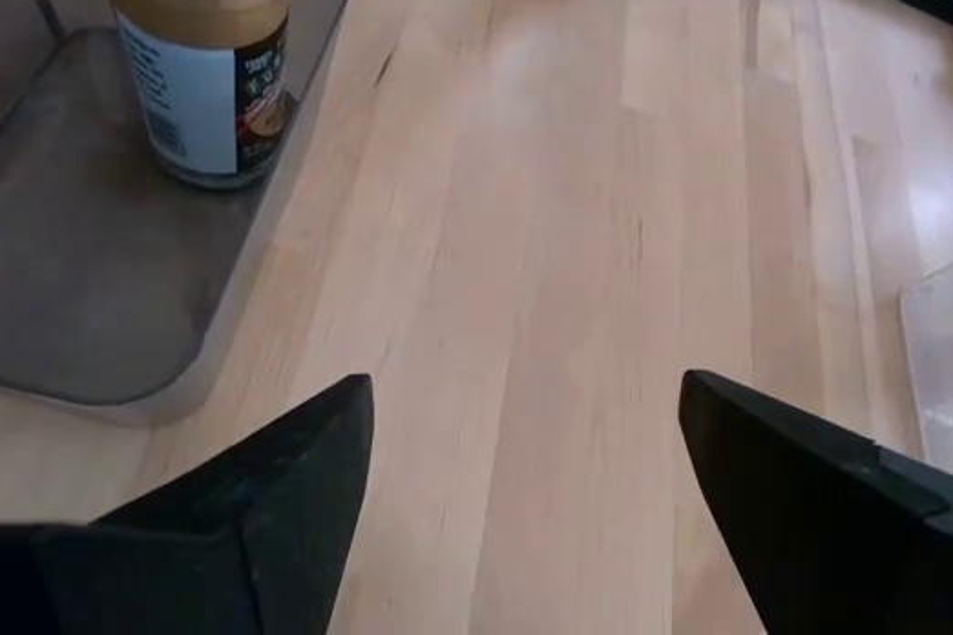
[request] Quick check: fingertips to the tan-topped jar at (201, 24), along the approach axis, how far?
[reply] 10.8 cm.
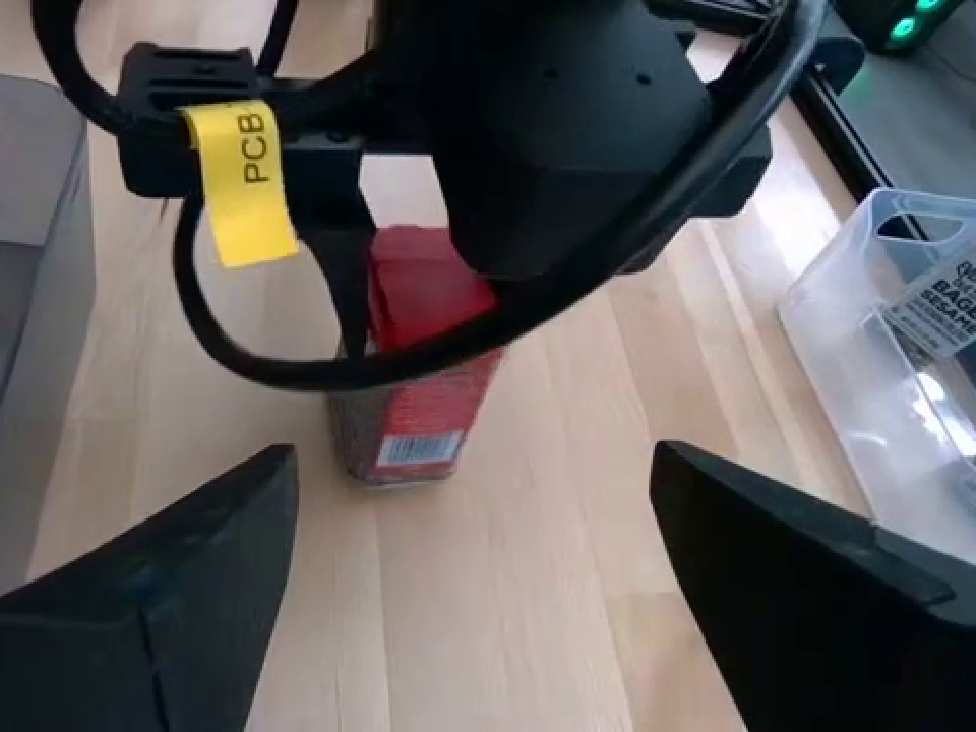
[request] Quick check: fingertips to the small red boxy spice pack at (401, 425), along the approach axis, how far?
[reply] 11.6 cm.
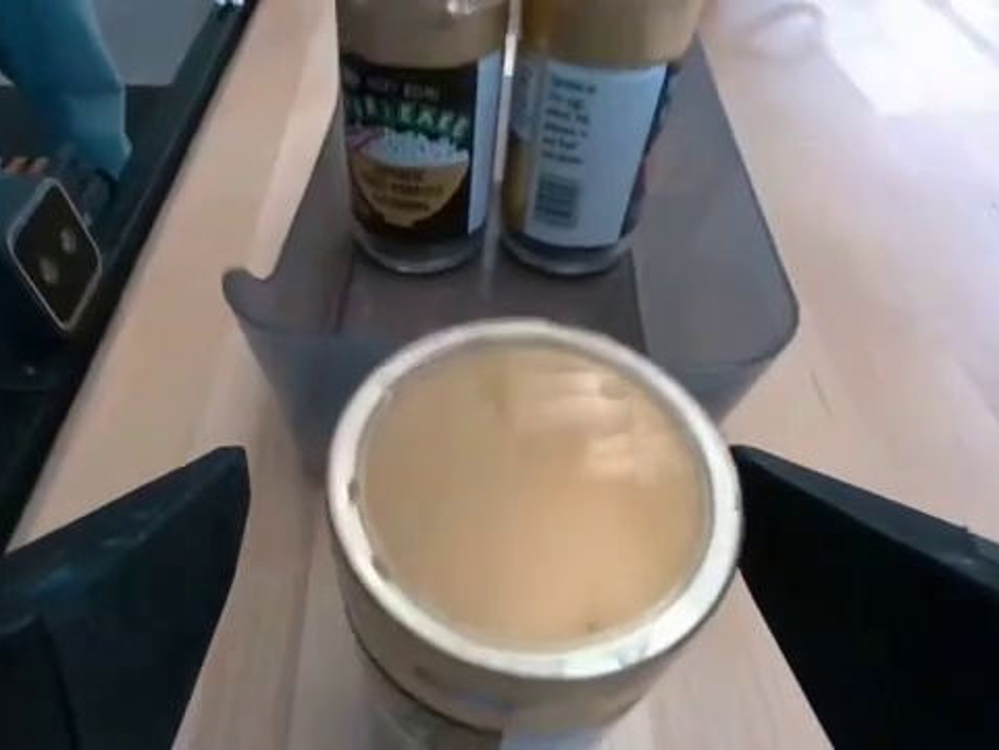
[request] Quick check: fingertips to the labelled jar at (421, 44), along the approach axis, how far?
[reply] 13.2 cm.
